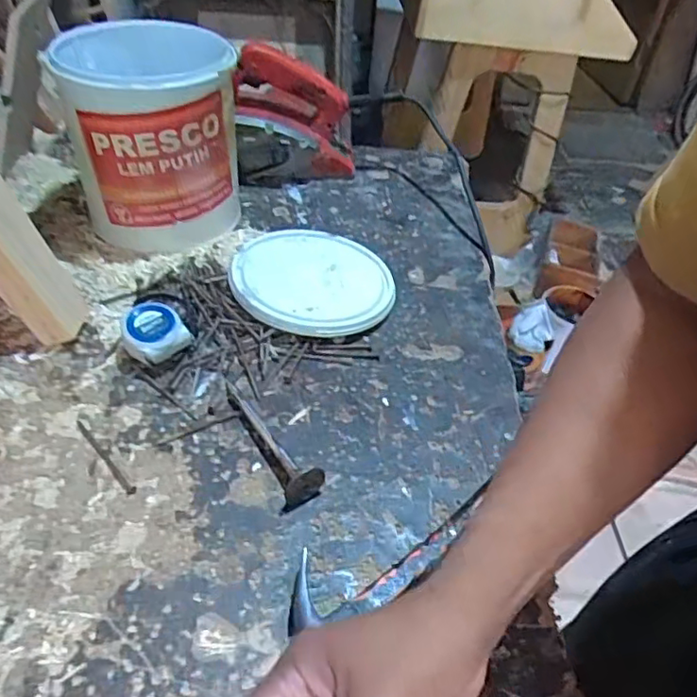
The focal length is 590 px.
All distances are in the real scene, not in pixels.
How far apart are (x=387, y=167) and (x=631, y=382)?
59.6 cm

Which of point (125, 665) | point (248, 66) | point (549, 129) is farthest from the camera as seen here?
point (549, 129)

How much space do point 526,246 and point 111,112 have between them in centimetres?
167.2

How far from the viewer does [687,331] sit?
0.335 metres

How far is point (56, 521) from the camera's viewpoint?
17.01 inches

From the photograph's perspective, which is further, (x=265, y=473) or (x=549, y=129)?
(x=549, y=129)

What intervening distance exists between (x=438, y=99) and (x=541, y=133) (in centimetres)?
31.2

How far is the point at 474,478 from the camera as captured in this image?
49.0 cm

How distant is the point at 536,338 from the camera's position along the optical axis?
1547 mm

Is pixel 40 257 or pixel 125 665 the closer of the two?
pixel 125 665

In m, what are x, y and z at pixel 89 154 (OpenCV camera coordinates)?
(-0.259, -0.194, 0.591)

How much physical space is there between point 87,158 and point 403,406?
40.3 centimetres

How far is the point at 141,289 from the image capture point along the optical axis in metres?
0.604

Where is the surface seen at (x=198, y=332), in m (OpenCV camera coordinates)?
(-0.142, -0.015, 0.562)

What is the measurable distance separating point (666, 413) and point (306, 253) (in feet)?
1.332

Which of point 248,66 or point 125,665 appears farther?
point 248,66

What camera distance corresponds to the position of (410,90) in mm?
1656

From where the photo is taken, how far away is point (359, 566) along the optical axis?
0.426m

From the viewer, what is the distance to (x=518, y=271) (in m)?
1.995

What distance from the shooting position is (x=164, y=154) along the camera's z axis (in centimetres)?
57.4

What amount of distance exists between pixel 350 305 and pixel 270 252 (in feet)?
0.363

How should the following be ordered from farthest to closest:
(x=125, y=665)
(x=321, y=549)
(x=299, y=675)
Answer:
(x=321, y=549), (x=125, y=665), (x=299, y=675)

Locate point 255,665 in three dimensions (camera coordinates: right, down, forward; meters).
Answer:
(-0.059, 0.201, 0.376)
